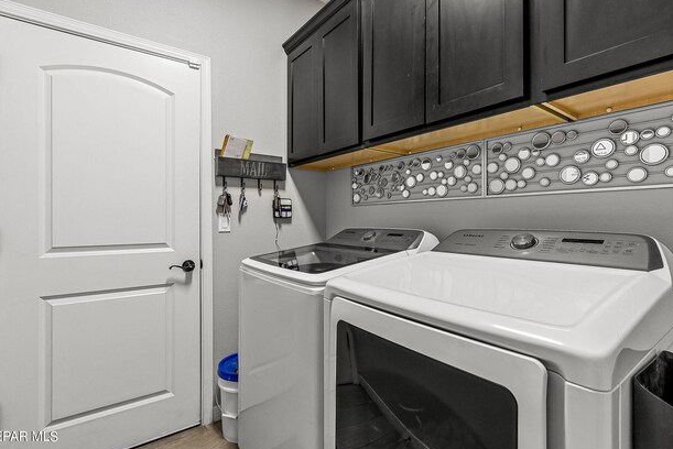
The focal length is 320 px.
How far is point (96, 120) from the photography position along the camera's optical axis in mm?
1620

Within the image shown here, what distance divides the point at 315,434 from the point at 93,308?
1.36m

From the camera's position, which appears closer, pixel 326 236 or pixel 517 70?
pixel 517 70

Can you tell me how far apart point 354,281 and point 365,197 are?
1.19 metres

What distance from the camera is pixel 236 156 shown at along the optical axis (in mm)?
2013

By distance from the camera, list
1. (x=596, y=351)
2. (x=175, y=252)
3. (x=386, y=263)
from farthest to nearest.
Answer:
(x=175, y=252), (x=386, y=263), (x=596, y=351)

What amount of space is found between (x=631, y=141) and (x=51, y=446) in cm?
276

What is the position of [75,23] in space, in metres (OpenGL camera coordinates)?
(-1.31, 1.01, -1.57)

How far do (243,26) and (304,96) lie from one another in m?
0.61

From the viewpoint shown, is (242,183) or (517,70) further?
(242,183)

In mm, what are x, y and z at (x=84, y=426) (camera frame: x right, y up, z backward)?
(-1285, -1028, -1606)

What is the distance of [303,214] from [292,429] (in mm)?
1490

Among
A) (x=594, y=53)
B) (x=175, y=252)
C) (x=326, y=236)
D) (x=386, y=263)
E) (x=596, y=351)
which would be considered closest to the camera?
(x=596, y=351)

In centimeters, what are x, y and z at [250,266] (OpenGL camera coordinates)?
(-38, -19, -141)

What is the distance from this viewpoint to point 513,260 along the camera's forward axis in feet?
3.59

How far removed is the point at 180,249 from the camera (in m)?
1.86

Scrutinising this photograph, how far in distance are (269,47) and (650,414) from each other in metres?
2.46

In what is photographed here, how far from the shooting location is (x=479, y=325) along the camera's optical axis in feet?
1.99

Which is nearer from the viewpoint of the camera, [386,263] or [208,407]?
[386,263]

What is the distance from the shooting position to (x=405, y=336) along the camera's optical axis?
2.41ft

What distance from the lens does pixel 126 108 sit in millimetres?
1698

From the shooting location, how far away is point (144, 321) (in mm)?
1764

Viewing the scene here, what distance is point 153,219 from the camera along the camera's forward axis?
1.78 meters
